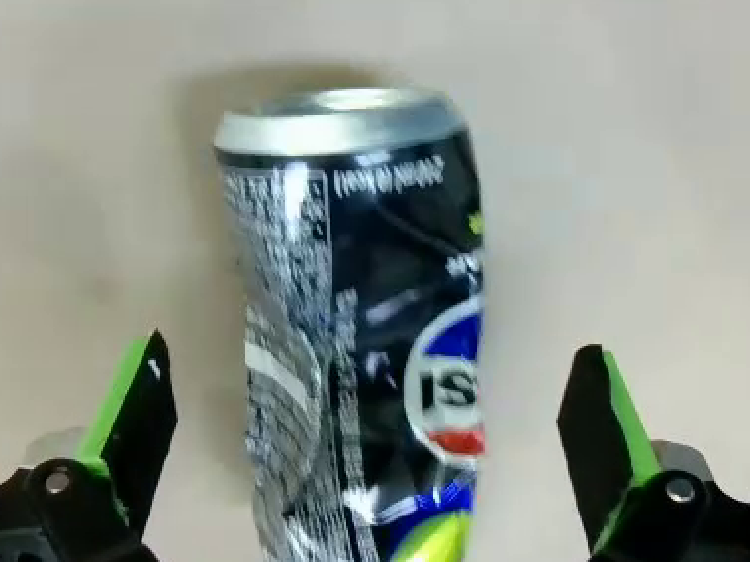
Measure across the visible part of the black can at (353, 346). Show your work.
Physical size ≈ 5.0 cm
Edges: (245, 358), (479, 333)
Size in pixels = √((479 − 245)² + (358 − 333)²) = 235 px
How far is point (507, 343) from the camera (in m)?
0.199
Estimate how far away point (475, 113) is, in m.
0.183
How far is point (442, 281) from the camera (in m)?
0.138
